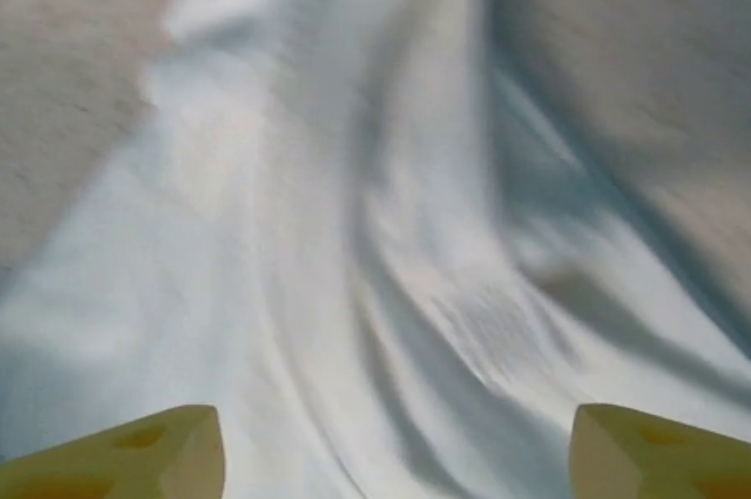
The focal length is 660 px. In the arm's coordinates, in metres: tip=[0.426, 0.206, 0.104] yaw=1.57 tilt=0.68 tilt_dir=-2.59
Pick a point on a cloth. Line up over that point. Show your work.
Cloth: pixel (346, 243)
Going straight down, the gripper lands at: (523, 355)
Offset right in the picture ≈ -0.045 m
Offset up in the picture ≈ 0.030 m
Picture right, in the arm's axes = (cos(yaw), sin(yaw)) = (cos(1.57), sin(1.57)) = (0.001, 1.000)
Picture up, in the arm's axes = (-sin(yaw), cos(yaw)) = (-1.000, 0.001)
Move = offset right × picture right + offset up × picture up = -0.045 × (0.001, 1.000) + 0.030 × (-1.000, 0.001) = (-0.030, -0.045) m
Target = tip + move = (0.426, 0.206) + (-0.030, -0.045) = (0.396, 0.161) m
Distance to move = √((-0.030)² + (-0.045)²) = 0.054 m
Lined up to begin with (within 0.02 m)? 0.054 ≥ 0.02, so no
